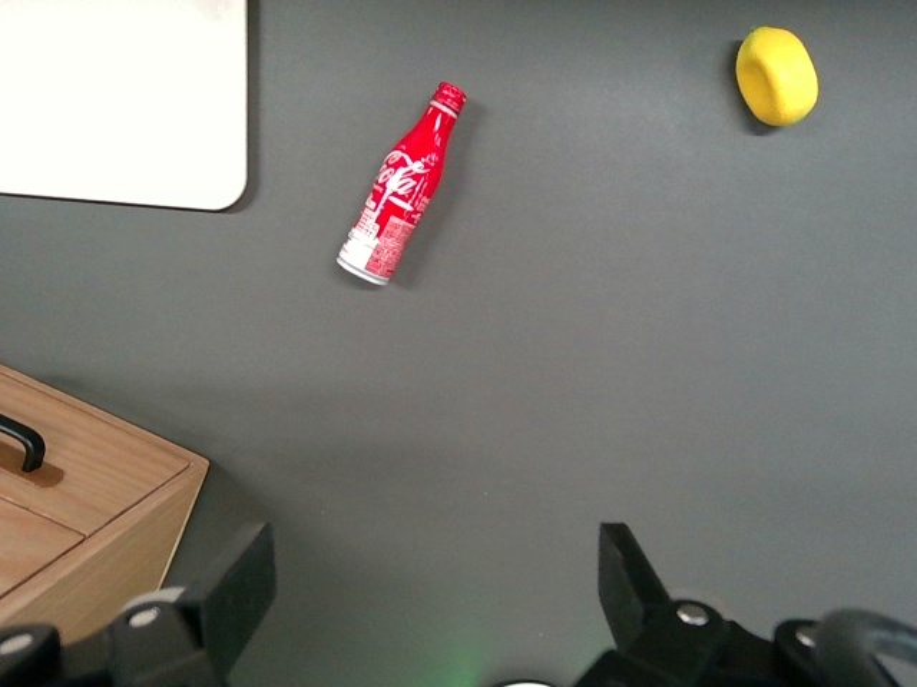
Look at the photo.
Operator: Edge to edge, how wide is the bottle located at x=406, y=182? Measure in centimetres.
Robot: It's about 5.0 cm across.
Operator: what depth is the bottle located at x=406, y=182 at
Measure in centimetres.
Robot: It's roughly 48.4 cm from the lens.
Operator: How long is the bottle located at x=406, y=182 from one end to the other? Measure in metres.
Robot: That's around 0.185 m.
